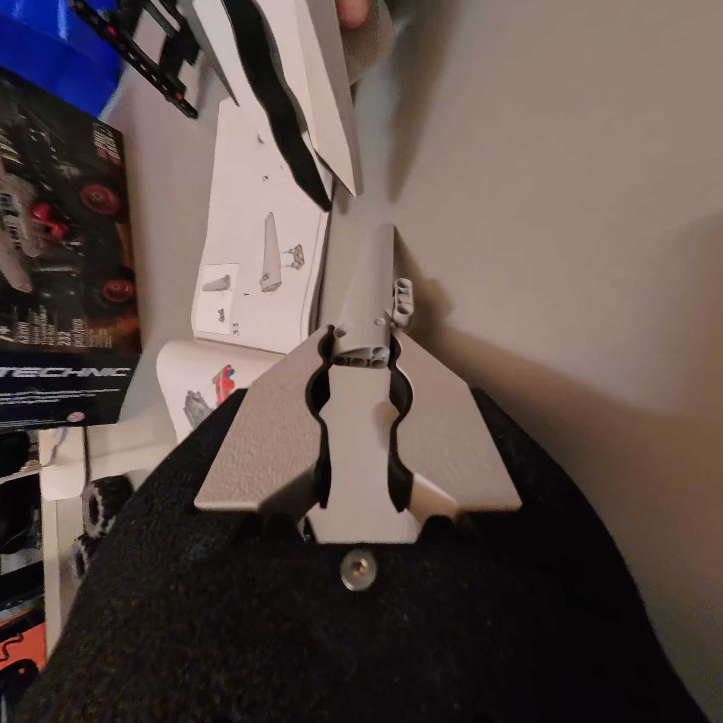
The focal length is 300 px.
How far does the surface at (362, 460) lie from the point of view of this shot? 16.9 cm
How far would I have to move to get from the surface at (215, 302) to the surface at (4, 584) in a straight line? 75.9 cm
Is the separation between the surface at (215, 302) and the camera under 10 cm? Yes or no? No
